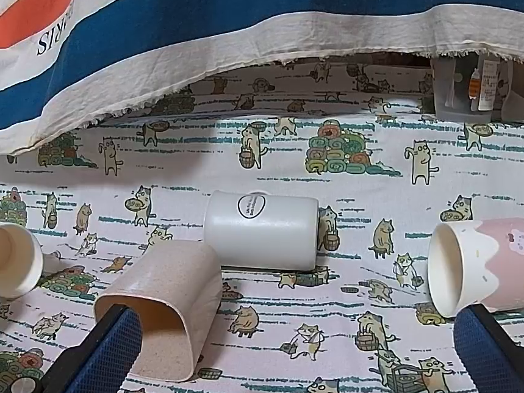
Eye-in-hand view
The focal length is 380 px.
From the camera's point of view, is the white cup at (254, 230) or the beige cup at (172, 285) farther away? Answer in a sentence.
From the camera's viewpoint, the farther of the beige cup at (172, 285) and the white cup at (254, 230) is the white cup.
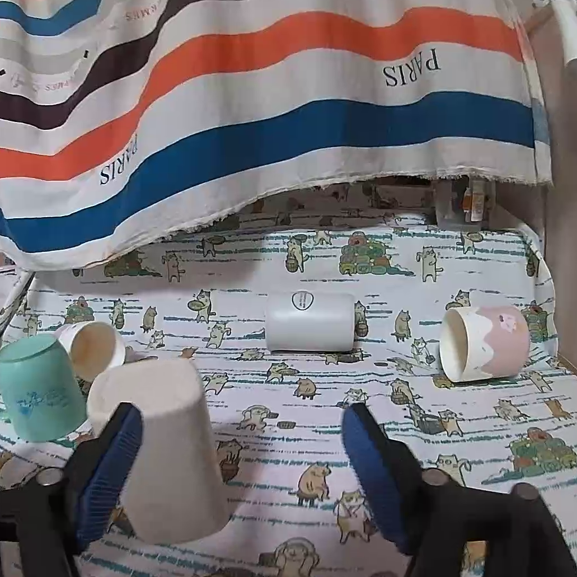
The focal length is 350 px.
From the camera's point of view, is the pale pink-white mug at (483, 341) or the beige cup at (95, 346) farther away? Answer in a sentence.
From the camera's viewpoint, the farther of the beige cup at (95, 346) and the pale pink-white mug at (483, 341) is the beige cup.
